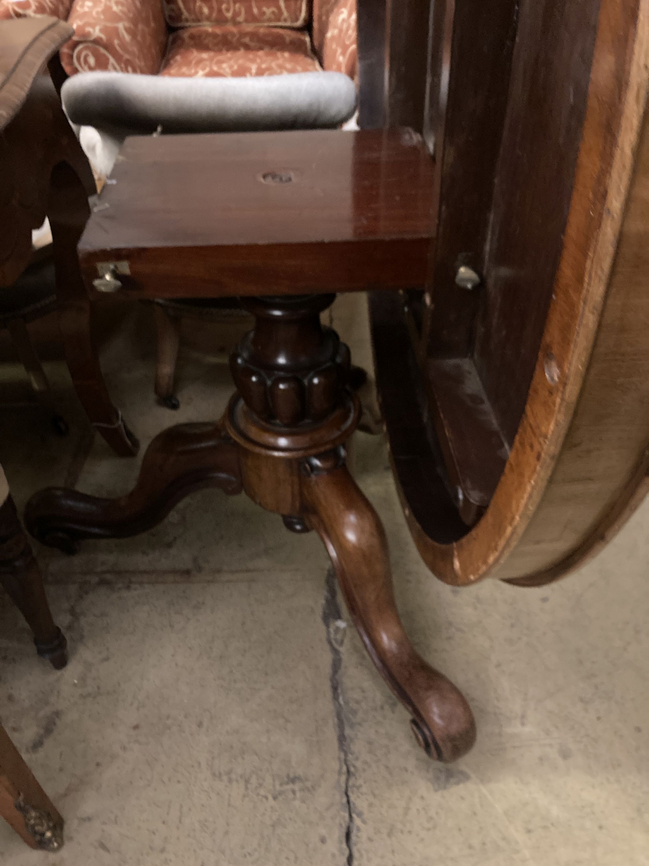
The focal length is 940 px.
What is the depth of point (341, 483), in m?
1.386
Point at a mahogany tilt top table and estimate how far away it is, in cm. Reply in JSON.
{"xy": [286, 358], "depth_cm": 128.0}
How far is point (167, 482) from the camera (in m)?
1.528
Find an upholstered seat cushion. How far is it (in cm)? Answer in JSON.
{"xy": [209, 103], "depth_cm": 158.7}
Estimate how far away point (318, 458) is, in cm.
137.4
